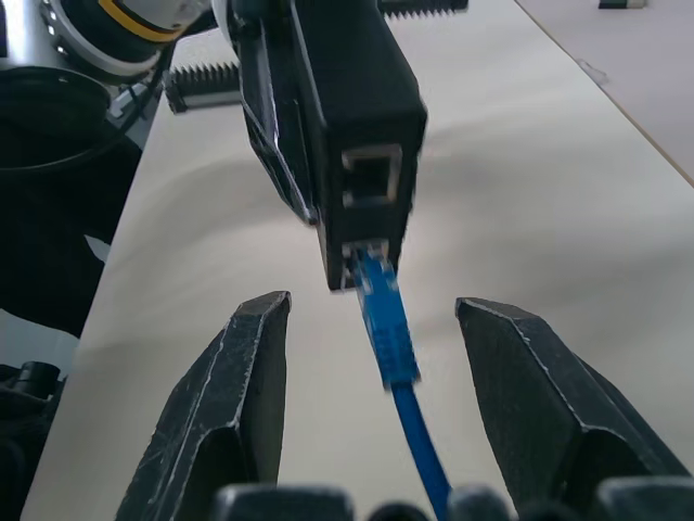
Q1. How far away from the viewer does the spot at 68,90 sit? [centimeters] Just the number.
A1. 23.6

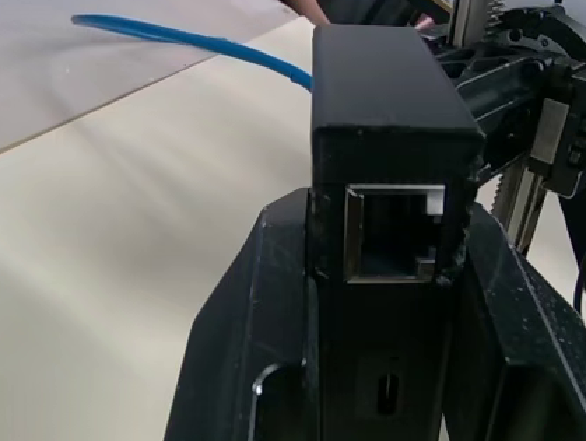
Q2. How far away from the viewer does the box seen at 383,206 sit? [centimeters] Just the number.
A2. 7.0

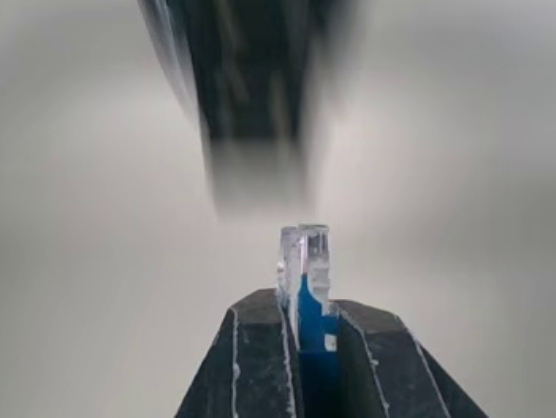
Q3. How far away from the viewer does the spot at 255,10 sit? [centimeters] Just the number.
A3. 9.9

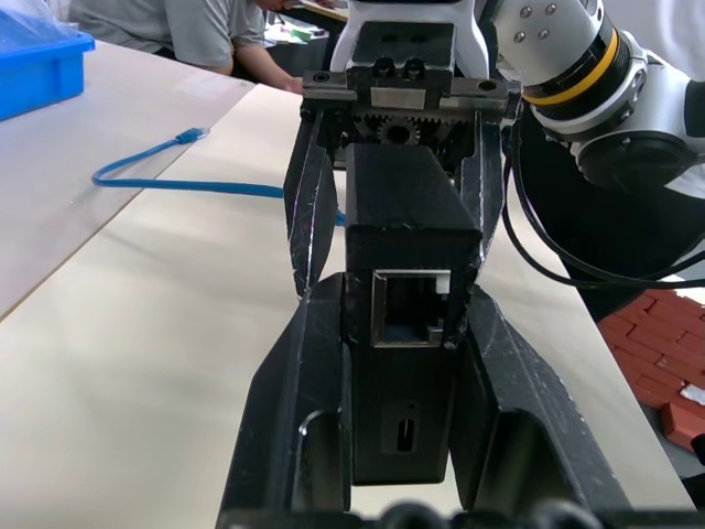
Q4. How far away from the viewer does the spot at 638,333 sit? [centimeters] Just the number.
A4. 113.6

